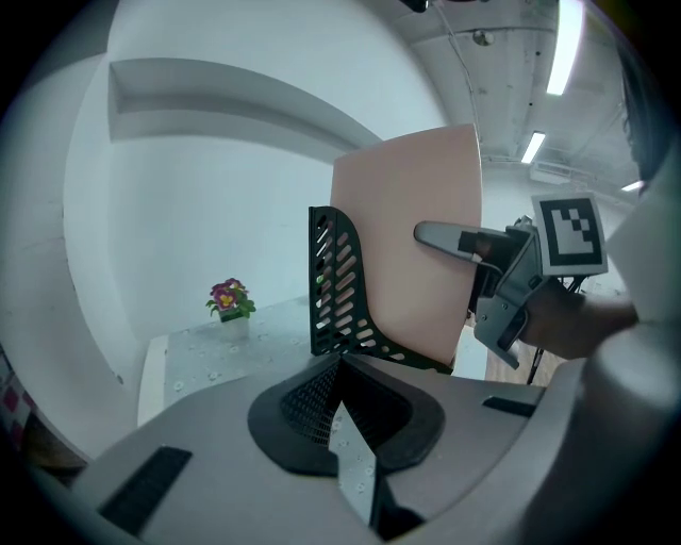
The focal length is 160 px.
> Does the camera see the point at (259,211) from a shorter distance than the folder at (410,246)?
No.
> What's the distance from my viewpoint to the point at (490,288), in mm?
126
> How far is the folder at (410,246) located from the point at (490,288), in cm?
10.2
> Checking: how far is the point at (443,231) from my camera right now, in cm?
14.6
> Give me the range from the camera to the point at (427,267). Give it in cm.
17.9
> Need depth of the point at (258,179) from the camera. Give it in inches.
18.3
